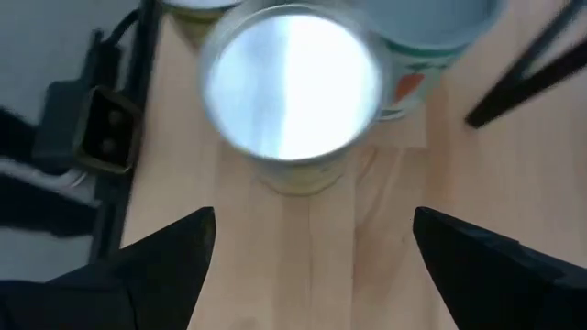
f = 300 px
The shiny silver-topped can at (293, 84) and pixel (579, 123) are 21.3 centimetres apart.
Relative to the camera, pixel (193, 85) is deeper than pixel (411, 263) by 3.0 centimetres.
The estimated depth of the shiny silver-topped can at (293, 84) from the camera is 10.9 centimetres.
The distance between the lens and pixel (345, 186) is 19.7 centimetres.
